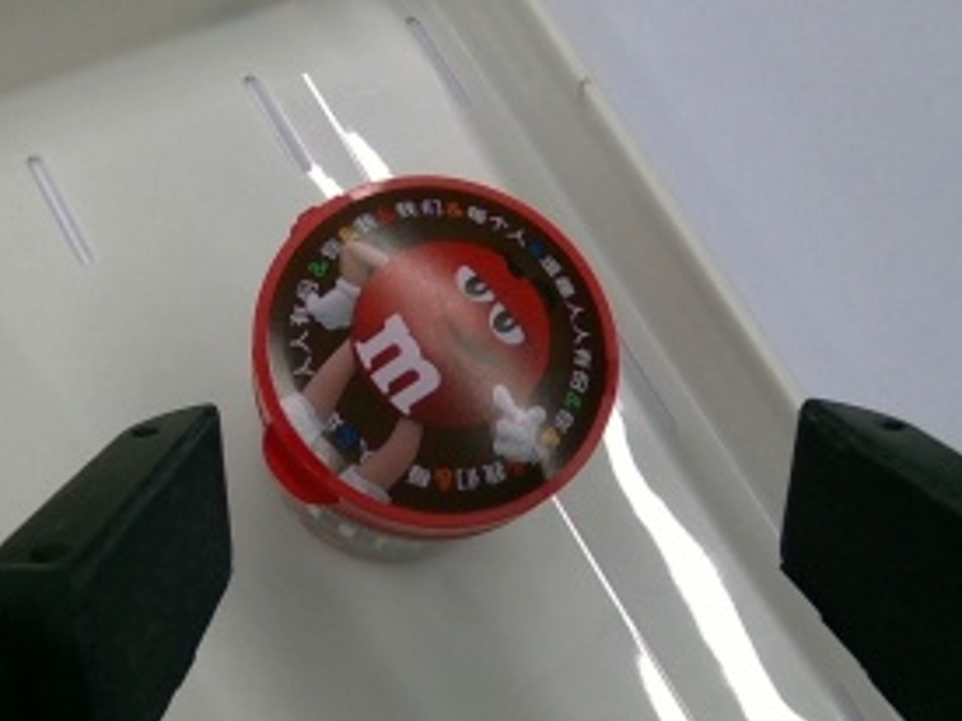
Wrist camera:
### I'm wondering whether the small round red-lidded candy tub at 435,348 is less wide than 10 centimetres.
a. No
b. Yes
b.

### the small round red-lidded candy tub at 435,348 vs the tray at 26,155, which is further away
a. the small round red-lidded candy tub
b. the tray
b.

